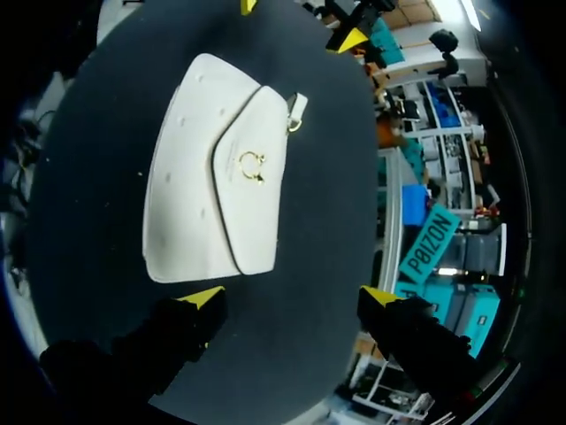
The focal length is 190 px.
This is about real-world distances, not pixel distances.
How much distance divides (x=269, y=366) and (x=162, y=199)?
294 mm

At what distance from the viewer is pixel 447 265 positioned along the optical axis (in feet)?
2.691

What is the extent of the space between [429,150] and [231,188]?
2837 millimetres

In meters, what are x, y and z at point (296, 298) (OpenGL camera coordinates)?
(0.007, -0.125, -0.280)

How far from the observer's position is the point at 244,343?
212 mm

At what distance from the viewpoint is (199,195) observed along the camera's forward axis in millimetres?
127

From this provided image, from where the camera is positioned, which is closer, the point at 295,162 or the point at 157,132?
the point at 157,132

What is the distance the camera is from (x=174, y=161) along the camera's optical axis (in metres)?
0.111

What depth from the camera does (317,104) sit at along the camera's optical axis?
310 mm

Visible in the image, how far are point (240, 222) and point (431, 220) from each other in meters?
0.822

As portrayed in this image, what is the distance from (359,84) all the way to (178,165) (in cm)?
61.1

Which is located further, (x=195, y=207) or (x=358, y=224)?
(x=358, y=224)

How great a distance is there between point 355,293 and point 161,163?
0.464m

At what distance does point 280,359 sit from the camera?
258 mm

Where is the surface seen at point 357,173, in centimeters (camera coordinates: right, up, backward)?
(15.3, 11.0, -41.4)

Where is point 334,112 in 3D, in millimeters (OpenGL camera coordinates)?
(90, 229, -348)

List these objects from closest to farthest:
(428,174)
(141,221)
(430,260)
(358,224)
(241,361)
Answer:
(141,221)
(241,361)
(358,224)
(430,260)
(428,174)

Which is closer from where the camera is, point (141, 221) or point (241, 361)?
point (141, 221)

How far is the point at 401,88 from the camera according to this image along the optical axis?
90.13 inches

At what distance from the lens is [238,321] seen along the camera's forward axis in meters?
0.208

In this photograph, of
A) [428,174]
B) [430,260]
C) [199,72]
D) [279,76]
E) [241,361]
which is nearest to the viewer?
[199,72]

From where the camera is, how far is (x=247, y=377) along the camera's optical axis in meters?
0.210

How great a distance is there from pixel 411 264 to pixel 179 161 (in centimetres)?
89.6
